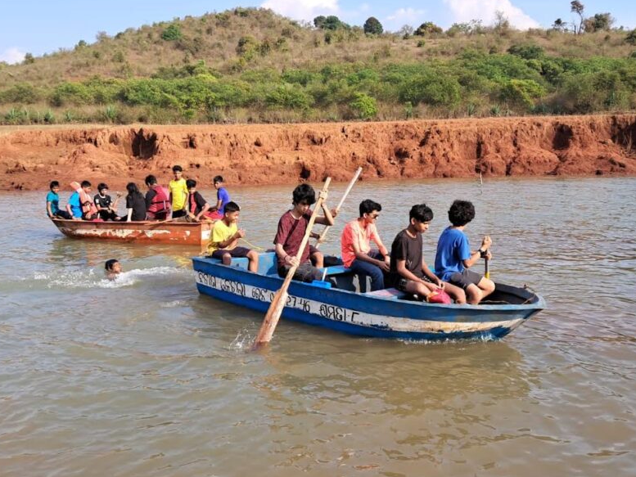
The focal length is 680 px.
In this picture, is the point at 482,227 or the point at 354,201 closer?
the point at 482,227

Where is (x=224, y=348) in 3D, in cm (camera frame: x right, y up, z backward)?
(-106, -125, -766)

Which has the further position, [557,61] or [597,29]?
[597,29]

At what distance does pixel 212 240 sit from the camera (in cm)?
984

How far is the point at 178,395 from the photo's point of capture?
6292mm

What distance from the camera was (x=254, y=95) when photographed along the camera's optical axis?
3399cm

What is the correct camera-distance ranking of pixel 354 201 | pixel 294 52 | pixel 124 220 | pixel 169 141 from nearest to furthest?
1. pixel 124 220
2. pixel 354 201
3. pixel 169 141
4. pixel 294 52

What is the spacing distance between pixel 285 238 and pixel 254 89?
27807mm

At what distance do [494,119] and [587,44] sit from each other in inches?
1009

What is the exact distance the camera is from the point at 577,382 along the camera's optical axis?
6.55 meters

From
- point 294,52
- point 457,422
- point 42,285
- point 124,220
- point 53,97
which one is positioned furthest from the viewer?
point 294,52

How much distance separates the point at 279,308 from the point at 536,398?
3023 mm

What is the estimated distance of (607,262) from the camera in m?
11.7

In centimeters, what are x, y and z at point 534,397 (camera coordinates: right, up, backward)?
(196, -144, -626)

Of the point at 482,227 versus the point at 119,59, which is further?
the point at 119,59

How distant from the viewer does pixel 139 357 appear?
7319 millimetres

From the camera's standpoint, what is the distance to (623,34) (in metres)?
53.3

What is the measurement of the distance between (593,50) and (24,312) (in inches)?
1918

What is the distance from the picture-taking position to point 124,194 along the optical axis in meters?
20.6

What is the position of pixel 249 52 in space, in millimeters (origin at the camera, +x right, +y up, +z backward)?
(-5381, 14501, -53168)

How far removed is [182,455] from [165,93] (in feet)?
102

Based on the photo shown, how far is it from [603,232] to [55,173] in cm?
1976

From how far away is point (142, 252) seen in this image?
534 inches
